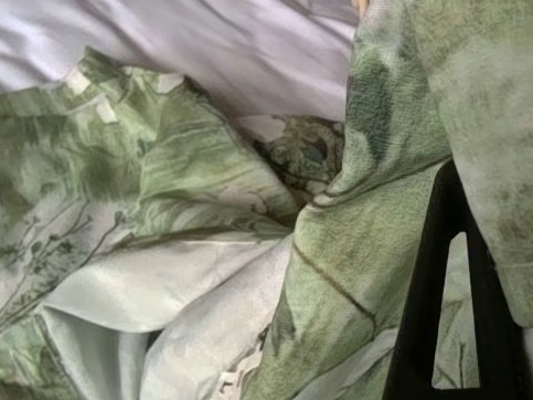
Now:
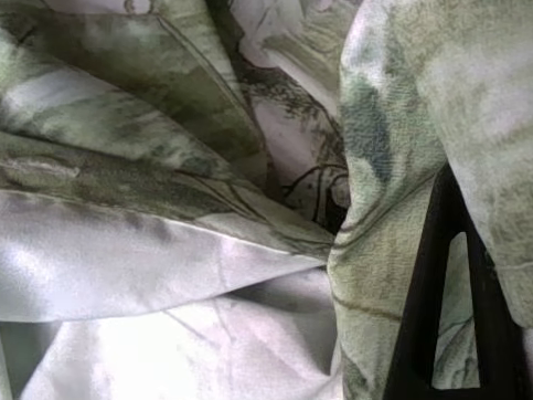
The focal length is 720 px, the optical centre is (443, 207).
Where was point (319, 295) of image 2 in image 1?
out of view
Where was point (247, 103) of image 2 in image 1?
hidden
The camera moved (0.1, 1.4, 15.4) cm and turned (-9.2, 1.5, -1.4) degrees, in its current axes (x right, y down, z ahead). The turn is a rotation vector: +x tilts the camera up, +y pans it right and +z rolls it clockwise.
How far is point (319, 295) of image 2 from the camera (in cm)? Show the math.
In image 1: out of view, so can't triangulate
Estimated depth: about 21.6 cm
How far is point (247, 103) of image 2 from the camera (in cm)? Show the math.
In image 1: hidden, so can't triangulate
Estimated depth: about 28.2 cm
